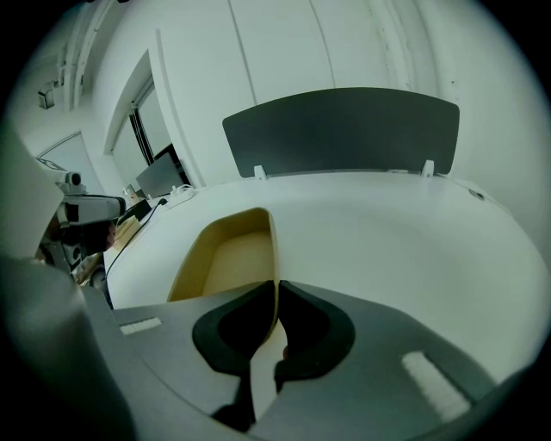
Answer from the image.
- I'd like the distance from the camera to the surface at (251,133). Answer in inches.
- 15.3 in.
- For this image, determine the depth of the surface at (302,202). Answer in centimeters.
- 30.0 cm.
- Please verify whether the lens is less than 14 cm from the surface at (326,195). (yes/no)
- No.
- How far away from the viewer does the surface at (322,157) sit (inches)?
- 14.8 in.
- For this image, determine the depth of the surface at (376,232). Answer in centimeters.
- 18.4 cm.
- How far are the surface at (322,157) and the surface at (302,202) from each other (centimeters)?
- 19.4 cm.
